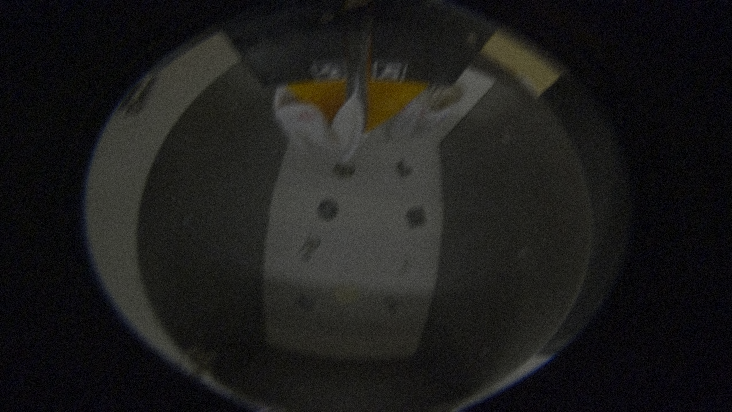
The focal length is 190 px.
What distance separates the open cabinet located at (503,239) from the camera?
It's roughly 6.9 inches from the lens.
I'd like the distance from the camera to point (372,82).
It's about 3.1 inches away.
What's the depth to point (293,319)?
Point (293,319) sits about 11.6 inches away.
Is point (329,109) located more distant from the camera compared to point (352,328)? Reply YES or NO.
NO
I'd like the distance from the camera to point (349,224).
I'd say 13.6 inches.
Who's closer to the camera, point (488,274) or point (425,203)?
I'd say point (488,274).
